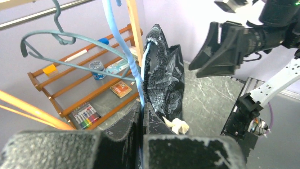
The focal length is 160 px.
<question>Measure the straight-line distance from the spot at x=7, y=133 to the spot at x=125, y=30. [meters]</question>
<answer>0.686m</answer>
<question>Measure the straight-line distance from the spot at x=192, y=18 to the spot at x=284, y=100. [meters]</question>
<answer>0.612m</answer>
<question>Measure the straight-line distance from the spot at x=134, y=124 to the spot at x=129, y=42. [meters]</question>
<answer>0.824m</answer>
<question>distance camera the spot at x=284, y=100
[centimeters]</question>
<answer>73.8cm</answer>
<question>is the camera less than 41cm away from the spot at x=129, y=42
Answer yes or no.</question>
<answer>no</answer>
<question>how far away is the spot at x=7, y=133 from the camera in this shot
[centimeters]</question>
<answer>64.9cm</answer>
